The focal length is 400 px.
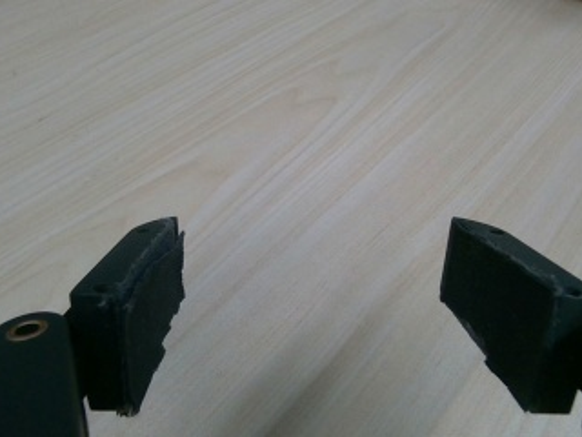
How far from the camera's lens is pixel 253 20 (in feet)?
0.900

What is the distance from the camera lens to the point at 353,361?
0.147 meters

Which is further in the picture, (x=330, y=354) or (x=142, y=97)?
(x=142, y=97)

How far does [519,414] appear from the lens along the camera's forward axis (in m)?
0.138

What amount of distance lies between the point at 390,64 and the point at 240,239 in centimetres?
15.3

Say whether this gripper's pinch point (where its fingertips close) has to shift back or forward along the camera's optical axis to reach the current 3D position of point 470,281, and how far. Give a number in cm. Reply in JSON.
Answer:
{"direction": "back", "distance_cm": 2.2}

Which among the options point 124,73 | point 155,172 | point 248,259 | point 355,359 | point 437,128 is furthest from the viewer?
point 124,73

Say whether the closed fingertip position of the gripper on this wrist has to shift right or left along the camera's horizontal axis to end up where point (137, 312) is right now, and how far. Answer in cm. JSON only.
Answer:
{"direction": "left", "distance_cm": 3.4}

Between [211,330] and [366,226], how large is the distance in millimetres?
81

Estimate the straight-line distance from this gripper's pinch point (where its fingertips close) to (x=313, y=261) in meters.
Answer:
0.058

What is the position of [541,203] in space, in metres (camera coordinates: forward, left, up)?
(0.189, -0.118, 0.007)

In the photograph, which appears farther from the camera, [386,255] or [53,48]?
[53,48]

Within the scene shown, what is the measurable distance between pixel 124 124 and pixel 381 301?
16.4 cm

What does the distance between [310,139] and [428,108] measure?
0.238ft

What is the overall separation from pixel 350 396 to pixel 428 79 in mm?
189

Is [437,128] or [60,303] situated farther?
[437,128]

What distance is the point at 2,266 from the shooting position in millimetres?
166

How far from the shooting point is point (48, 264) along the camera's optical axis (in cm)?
16.7

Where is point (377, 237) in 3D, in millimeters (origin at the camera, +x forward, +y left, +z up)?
(177, -38, -9)

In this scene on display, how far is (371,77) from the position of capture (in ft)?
0.790

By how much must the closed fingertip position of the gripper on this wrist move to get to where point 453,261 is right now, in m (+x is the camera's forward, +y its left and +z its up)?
(-0.016, -0.034, -0.003)

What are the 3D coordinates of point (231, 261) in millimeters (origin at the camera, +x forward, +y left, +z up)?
(170, 26, -18)

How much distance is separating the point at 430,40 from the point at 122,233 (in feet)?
0.745

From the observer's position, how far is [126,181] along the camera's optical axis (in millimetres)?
193

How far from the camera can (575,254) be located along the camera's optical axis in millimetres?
174

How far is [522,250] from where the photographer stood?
0.270ft

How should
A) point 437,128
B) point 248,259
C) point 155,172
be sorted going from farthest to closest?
1. point 437,128
2. point 155,172
3. point 248,259
